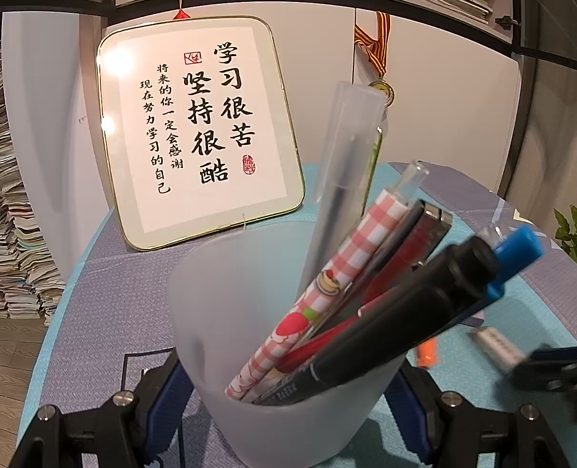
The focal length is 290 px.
| measured depth of the point at <378, 89> | 0.563 metres |
| the point at <366, 65> to the point at <285, 23> dist | 0.194 metres |
| farthest of the point at <324, 438> and the point at <327, 119> | The point at <327, 119> |
| the point at <366, 65> camera distance | 0.545 metres |
| the point at <285, 23> camera depth | 0.475 metres |
| the point at <266, 461> depth (from camera) | 0.089 metres |
